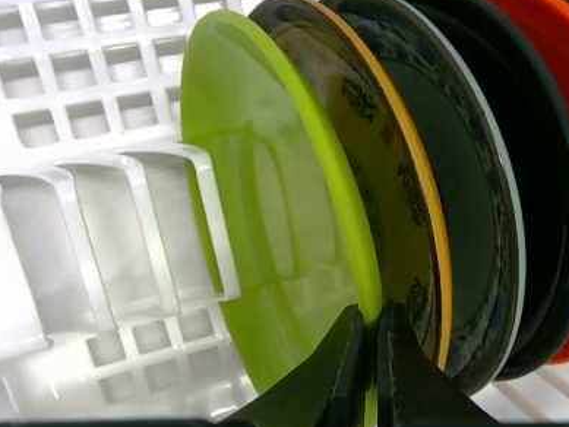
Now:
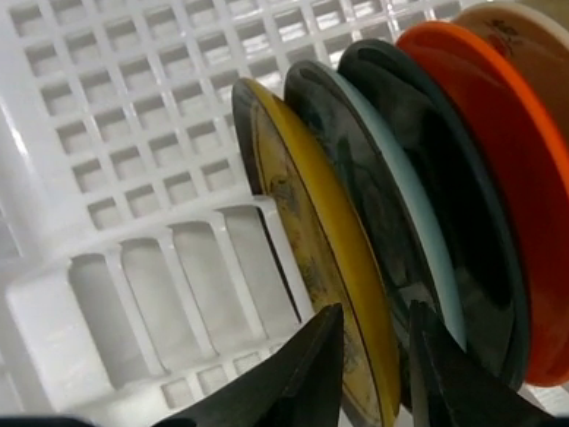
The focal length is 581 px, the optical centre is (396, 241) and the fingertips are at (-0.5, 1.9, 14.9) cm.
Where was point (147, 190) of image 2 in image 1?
[95, 108]
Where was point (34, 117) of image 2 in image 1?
out of view
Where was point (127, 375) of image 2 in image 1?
[51, 326]
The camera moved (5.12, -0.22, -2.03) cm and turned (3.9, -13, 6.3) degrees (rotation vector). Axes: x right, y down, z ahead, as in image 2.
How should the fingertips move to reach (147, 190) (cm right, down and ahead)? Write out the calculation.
Same point in image 1: (95, 108)
Lens distortion: small
With the camera's turn undone = (95, 108) rotated by (-3.9, 13, -6.3) degrees = (240, 182)
Disparity in x = 240 − 147 = 93 px
Pixels from centre = 240 − 396 = -156 px
Depth = (focal length × move right − pixels from centre × move ahead) ÷ disparity = (581 × 5.12 − (-156) × (-2.03)) ÷ 93 = (2974.72 − 316.68) ÷ 93 = 2658.04 ÷ 93 = 28.6 cm
Right of the camera = (x − centre x) × depth ÷ focal length = (147 − 396) × 28.6 ÷ 581 = -12.3 cm
Down from the camera = (y − centre y) × depth ÷ focal length = (190 − 241) × 28.6 ÷ 581 = -2.5 cm
Offset = (right, down, depth) − fingertips = (-12.3, -2.5, 28.6) − (-0.5, 1.9, 14.9) = (-11.8, -4.4, 13.7) cm
Between the fingers? no
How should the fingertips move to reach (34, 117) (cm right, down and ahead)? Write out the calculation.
Same point in image 1: out of view, so can't triangulate
Depth ≈ 27.7 cm
Right of the camera ≈ -17.5 cm
Down from the camera ≈ -6.0 cm
Offset = (right, down, depth) − fingertips = (-17.5, -6.0, 27.7) − (-0.5, 1.9, 14.9) = (-17.0, -7.9, 12.8) cm
Between the fingers? no
